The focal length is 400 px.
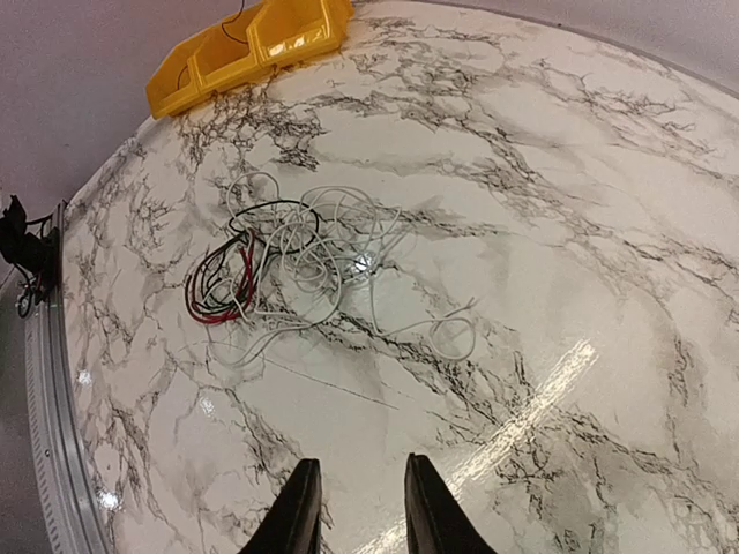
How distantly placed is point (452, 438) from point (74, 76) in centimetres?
90.5

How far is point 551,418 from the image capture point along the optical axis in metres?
0.197

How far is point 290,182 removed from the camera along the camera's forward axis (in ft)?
1.261

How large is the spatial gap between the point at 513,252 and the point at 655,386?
0.128 m

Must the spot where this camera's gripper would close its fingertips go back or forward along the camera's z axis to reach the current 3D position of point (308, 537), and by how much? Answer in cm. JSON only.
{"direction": "back", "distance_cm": 2.1}

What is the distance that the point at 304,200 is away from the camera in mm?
363

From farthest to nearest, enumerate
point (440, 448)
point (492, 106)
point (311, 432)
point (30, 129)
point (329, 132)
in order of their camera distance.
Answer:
point (30, 129) → point (329, 132) → point (492, 106) → point (311, 432) → point (440, 448)

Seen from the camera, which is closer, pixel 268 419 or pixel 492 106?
pixel 268 419

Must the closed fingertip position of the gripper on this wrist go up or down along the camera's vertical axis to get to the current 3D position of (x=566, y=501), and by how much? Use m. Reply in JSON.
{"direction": "down", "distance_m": 0.070}

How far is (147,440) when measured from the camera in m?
0.297

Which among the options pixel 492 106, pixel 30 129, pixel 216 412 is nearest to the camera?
pixel 216 412

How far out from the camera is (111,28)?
1.958ft

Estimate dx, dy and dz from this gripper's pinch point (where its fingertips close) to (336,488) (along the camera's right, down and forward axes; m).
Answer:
(-0.016, 0.081, 0.129)

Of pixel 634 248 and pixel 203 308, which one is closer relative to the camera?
pixel 634 248

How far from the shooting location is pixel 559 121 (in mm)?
294

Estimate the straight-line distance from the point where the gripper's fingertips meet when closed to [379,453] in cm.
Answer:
14.3

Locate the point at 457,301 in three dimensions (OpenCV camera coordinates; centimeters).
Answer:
(6.4, 1.8, 25.5)

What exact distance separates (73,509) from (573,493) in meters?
0.451

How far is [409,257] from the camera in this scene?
0.939ft

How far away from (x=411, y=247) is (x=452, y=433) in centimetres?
13.6

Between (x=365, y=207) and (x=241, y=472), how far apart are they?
0.229 m

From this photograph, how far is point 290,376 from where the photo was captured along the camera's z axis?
0.905 feet

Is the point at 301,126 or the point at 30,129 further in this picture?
the point at 30,129

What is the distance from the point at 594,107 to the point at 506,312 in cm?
21.0

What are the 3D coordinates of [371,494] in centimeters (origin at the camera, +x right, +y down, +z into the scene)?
(0.7, 13.2, 21.4)

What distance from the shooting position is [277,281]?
325 millimetres

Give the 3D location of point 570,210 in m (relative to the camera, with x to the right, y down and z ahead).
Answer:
(0.149, -0.045, 0.253)
